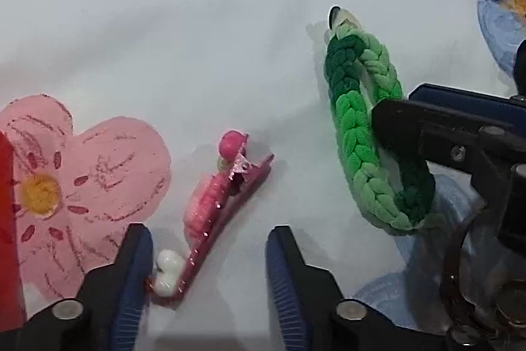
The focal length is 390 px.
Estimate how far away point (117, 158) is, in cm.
13.4
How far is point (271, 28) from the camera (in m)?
0.158
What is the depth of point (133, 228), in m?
0.116
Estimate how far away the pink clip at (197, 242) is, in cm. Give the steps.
Physical span ≈ 5.2 cm
Opposite edges: (166, 300), (245, 154)
Span in the image = sqrt((245 - 166)^2 + (300 - 154)^2) = 166 px
Depth = focal length * physical span / span in the image = 390 * 5.2 / 166 = 12.2 cm
